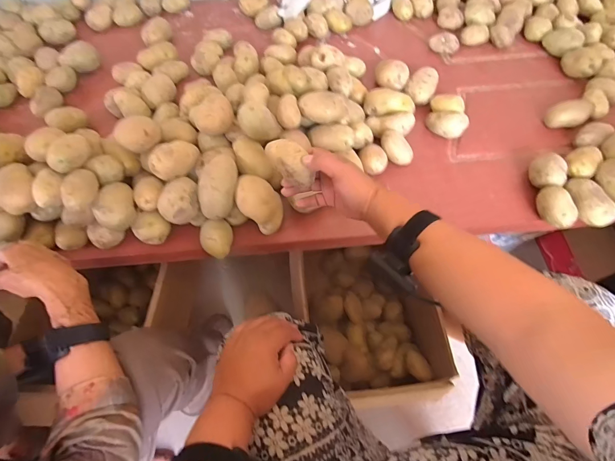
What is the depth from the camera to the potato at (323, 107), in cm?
58.9
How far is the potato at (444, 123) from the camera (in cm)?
67.8
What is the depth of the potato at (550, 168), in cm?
61.6
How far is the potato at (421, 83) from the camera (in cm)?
71.8
